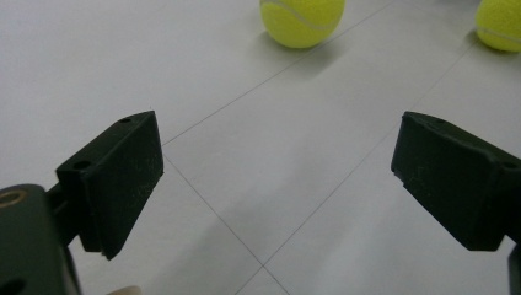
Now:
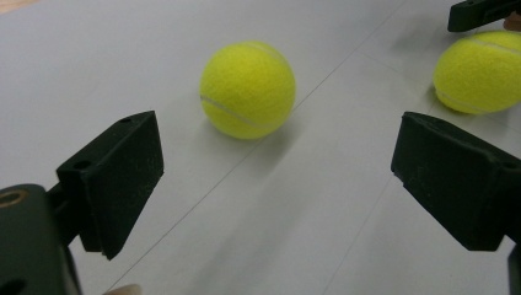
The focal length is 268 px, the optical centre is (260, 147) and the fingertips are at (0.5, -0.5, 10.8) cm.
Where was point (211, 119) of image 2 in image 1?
[269, 28]
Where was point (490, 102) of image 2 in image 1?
out of view
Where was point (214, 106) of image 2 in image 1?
[274, 4]
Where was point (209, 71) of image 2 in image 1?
out of view
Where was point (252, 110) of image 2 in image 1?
[308, 6]
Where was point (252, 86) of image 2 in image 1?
out of view
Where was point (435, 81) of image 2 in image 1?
[478, 19]
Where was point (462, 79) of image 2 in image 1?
[506, 8]
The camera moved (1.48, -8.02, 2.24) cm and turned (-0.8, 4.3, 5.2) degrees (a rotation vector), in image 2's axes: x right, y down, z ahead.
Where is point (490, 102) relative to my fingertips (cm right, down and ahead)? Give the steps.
Same point in image 1: out of view, so can't triangulate
Depth by eye ≈ 20.4 cm
Right of the camera ≈ 17.8 cm
Down from the camera ≈ -3.5 cm
From the fingertips = (right, down, depth) − fingertips = (17.8, -3.5, 20.4) − (0.5, -0.5, 10.8) = (17.3, -3.0, 9.6) cm
Would the fingertips close on that exact spot? no
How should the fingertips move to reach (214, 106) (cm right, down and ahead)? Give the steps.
Same point in image 1: (274, 4)
Lens distortion: small
Corrected for the turn = (274, 4) rotated by (0.8, -4.3, -5.2) degrees = (241, -1)
Disparity in y = -1 − 106 = -107 px
Pixels from centre = -1 − 147 = -148 px
Depth = (focal length × move down − pixels from centre × move ahead) ÷ disparity = (268 × (-8.02) − (-148) × 2.24) ÷ (-107) = (-2149.36 − (-331.52)) ÷ (-107) = -1817.84 ÷ (-107) = 17.0 cm
Right of the camera = (x − centre x) × depth ÷ focal length = (214 − 260) × 17.0 ÷ 268 = -2.9 cm
Down from the camera = (y − centre y) × depth ÷ focal length = (106 − 147) × 17.0 ÷ 268 = -2.6 cm
From the fingertips = (right, down, depth) − fingertips = (-2.9, -2.6, 17.0) − (0.5, -0.5, 10.8) = (-3.4, -2.1, 6.2) cm
Would the fingertips close on that exact spot? no
